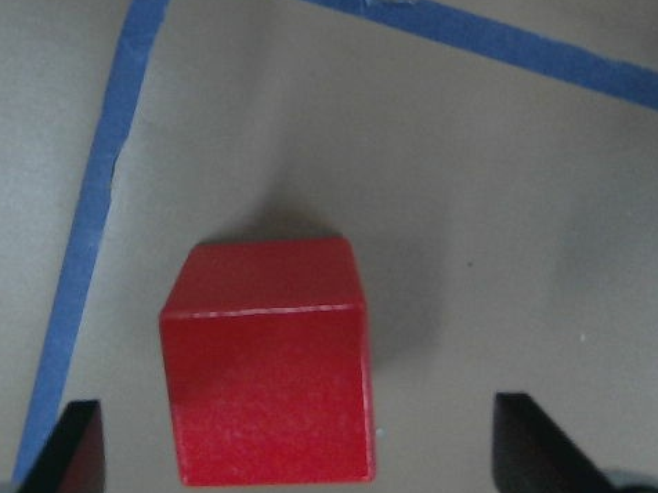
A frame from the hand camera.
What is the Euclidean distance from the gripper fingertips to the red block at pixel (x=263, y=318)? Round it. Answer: About 0.03 meters straight-line.
